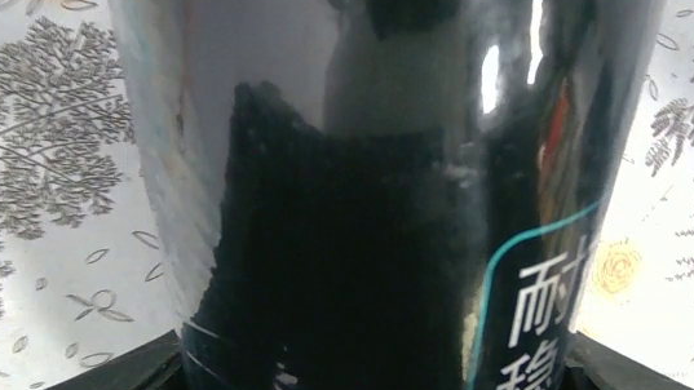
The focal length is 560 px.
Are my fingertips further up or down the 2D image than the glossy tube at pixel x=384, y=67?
down
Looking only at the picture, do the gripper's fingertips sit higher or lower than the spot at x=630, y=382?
higher
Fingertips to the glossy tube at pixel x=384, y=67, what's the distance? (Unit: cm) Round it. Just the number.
11
